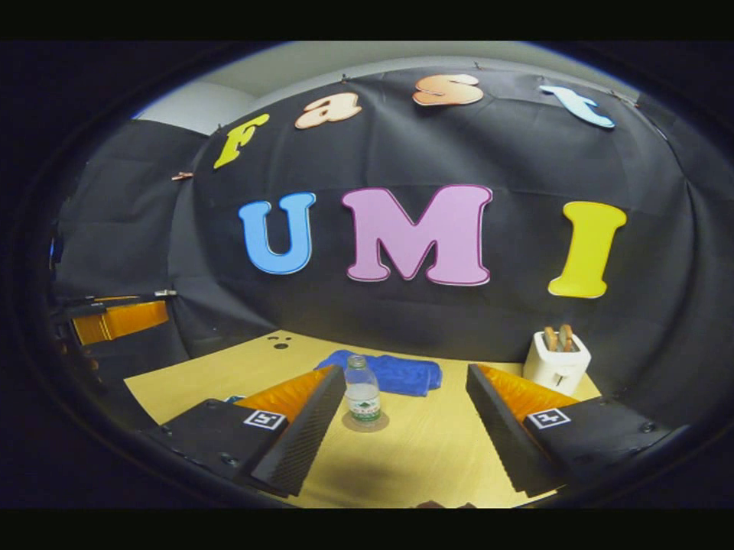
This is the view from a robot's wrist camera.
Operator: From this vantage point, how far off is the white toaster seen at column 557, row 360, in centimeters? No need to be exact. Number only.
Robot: 36
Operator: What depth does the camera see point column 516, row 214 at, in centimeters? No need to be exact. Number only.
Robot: 50
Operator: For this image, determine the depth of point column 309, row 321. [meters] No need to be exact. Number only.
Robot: 0.80
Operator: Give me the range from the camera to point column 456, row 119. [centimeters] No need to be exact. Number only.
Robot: 49
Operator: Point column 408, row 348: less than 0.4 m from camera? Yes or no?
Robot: no
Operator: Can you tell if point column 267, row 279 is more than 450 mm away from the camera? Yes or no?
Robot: yes
